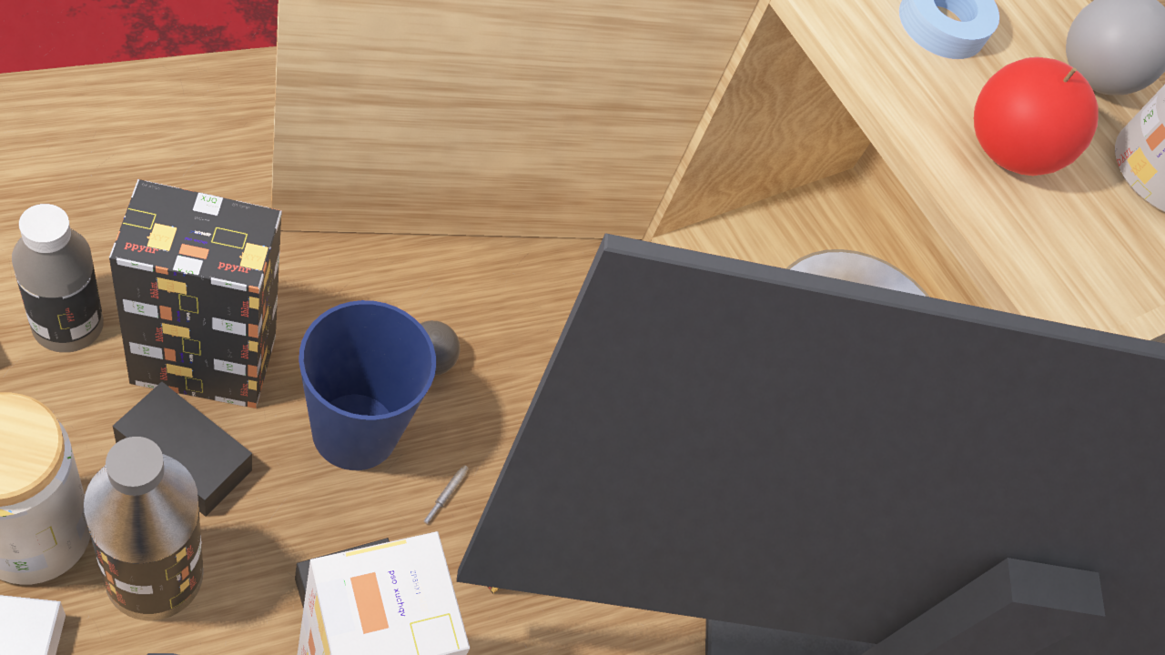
Comparing how far the bottle @ (146, 530) and point (333, 382) are from the camera, the nearer is the bottle @ (146, 530).
The estimated depth of point (204, 303) from the camera is 32 inches.
In terms of distance to the camera, between point (659, 592) and point (591, 289) the larger belongs to point (659, 592).
Of the two, point (1115, 342) and the box @ (197, 292), the farther is the box @ (197, 292).
The camera is separated from point (993, 208) by 30 inches.
